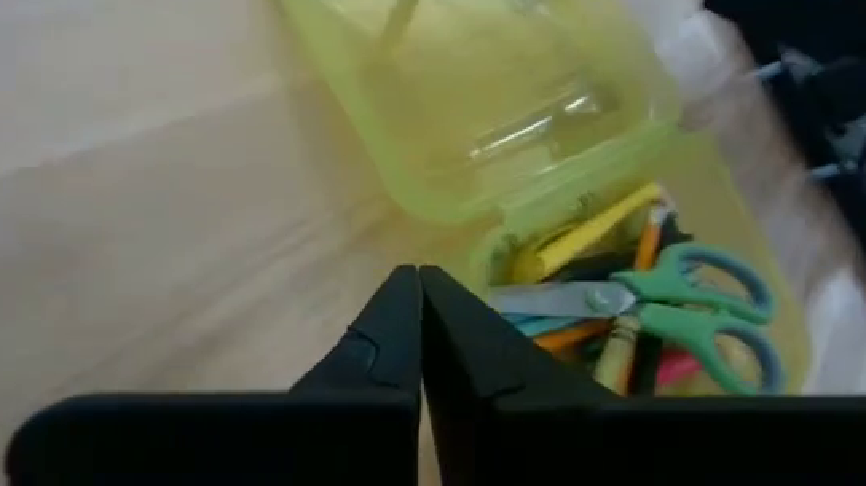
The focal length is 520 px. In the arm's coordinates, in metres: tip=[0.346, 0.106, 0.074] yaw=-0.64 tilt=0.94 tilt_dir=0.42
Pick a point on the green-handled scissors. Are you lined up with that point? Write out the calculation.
Green-handled scissors: at (640, 293)
Spot straight below the gripper: (276, 345)
Offset right in the image ≈ 0.157 m
Offset up in the image ≈ 0.032 m
Image right, in the arm's axes = (cos(yaw), sin(yaw)) = (cos(-0.64), sin(-0.64)) = (0.802, -0.597)
Image up, in the arm's axes = (-sin(yaw), cos(yaw)) = (0.597, 0.802)
Move = offset right * image right + offset up * image up = 0.157 * (0.802, -0.597) + 0.032 * (0.597, 0.802) = (0.145, -0.068) m
Goal = tip + move = (0.346, 0.106) + (0.145, -0.068) = (0.491, 0.038) m
Length of the move = sqrt(0.145^2 + (-0.068)^2) = 0.160 m
Lined up (within 0.02 m)? 0.160 >= 0.02, so no
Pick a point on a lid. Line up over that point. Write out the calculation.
Lid: at (492, 69)
Spot straight below the gripper: (276, 345)
Offset right in the image ≈ 0.102 m
Offset up in the image ≈ 0.149 m
Image right, in the arm's axes = (cos(yaw), sin(yaw)) = (cos(-0.64), sin(-0.64)) = (0.802, -0.597)
Image up, in the arm's axes = (-sin(yaw), cos(yaw)) = (0.597, 0.802)
Move = offset right * image right + offset up * image up = 0.102 * (0.802, -0.597) + 0.149 * (0.597, 0.802) = (0.171, 0.059) m
Goal = tip + move = (0.346, 0.106) + (0.171, 0.059) = (0.517, 0.165) m
Length of the move = sqrt(0.171^2 + 0.059^2) = 0.181 m
Lined up already (within 0.02 m)? 0.181 >= 0.02, so no
